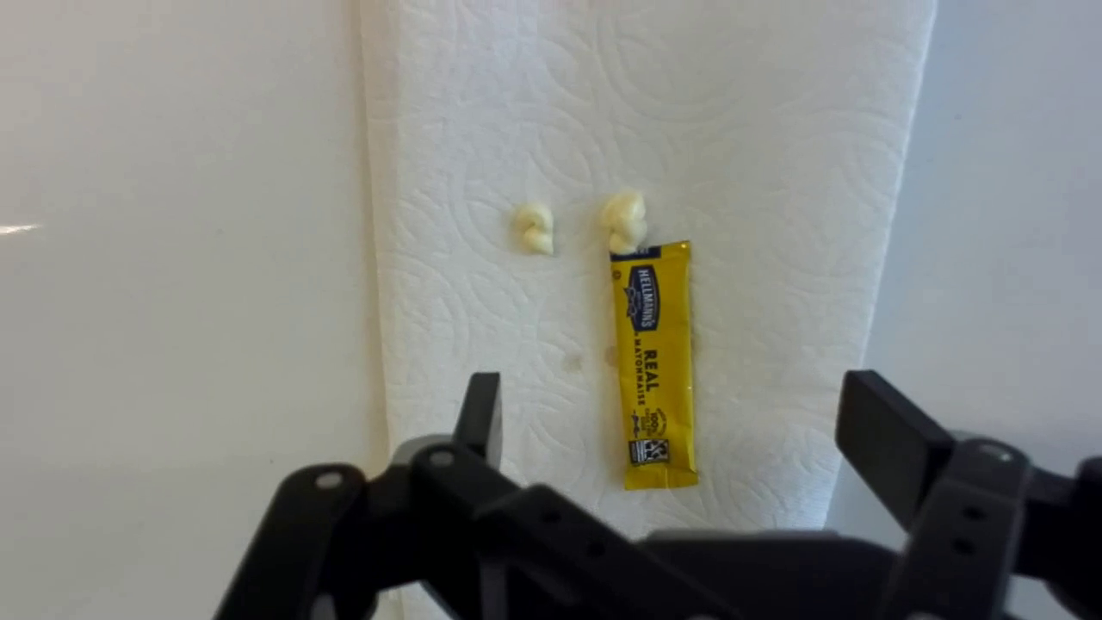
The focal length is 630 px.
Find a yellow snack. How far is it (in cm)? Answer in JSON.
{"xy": [656, 369], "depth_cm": 24.1}
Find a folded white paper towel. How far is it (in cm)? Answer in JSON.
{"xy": [482, 129], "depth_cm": 21.8}
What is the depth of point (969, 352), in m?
0.234
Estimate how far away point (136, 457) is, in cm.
27.6
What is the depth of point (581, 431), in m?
0.255
